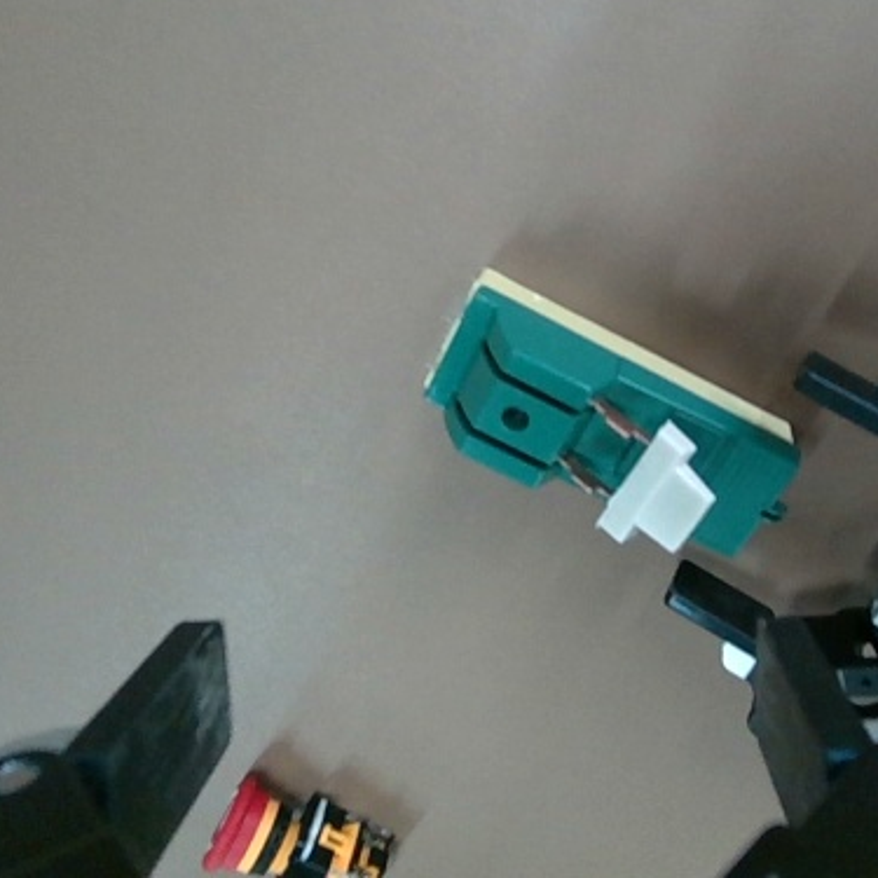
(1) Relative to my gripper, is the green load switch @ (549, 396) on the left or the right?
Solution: right
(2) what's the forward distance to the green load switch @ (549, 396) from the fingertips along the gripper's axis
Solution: around 0.111 m
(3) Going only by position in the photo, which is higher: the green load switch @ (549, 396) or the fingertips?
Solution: the green load switch @ (549, 396)
